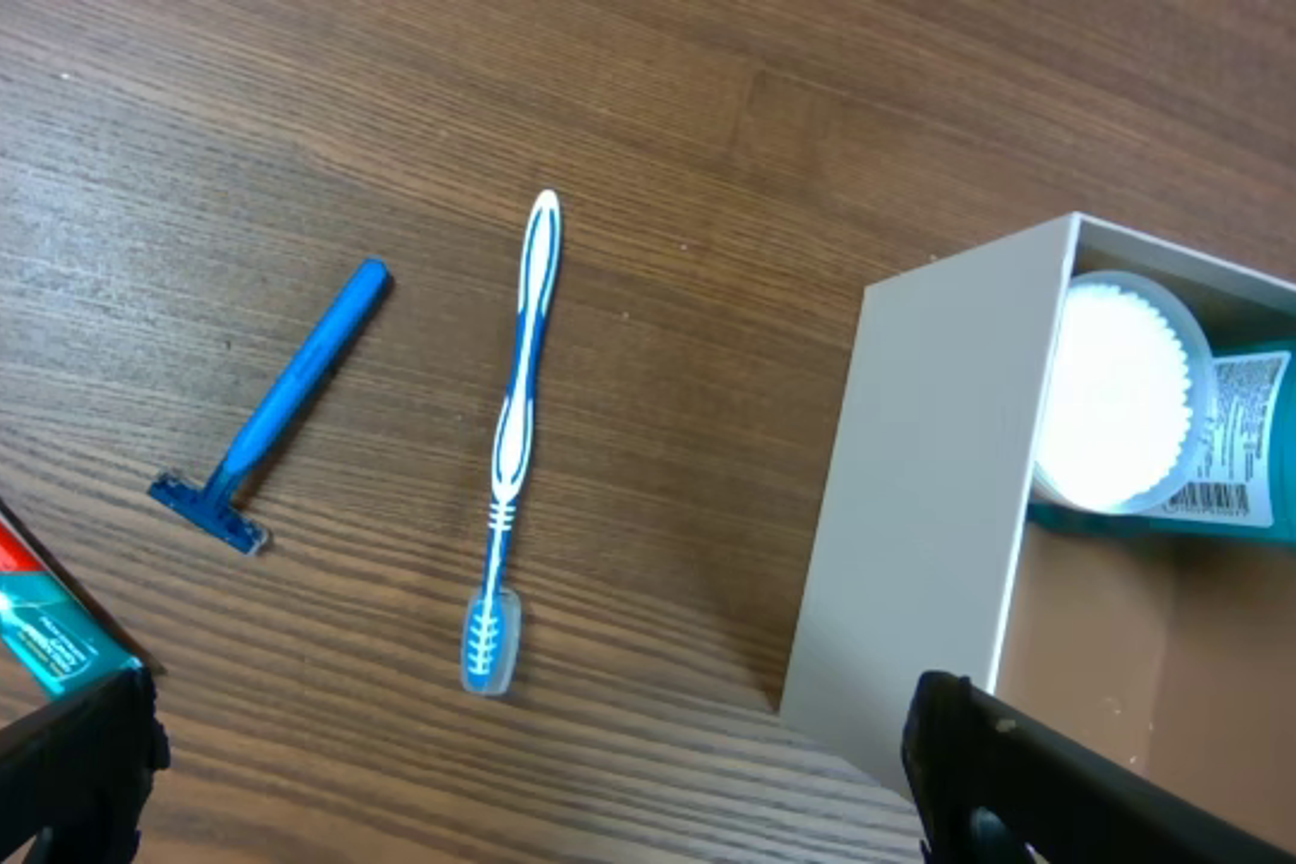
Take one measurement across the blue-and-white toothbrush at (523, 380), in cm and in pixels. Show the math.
True size ≈ 18.7 cm
Edges: (484, 695), (547, 190)
Size in the image = √((547 − 484)² + (695 − 190)²) = 509 px
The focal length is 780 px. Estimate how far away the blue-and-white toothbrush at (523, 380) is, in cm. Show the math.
Distance from the camera = focal length × true size ÷ size in the image = 780 × 18.7 ÷ 509 = 28.7 cm
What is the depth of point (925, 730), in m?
0.091
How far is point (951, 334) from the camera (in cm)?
26.6
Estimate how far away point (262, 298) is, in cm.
28.2
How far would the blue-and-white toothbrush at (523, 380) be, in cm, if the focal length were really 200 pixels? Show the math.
Distance from the camera = focal length × true size ÷ size in the image = 200 × 18.7 ÷ 509 = 7.3 cm
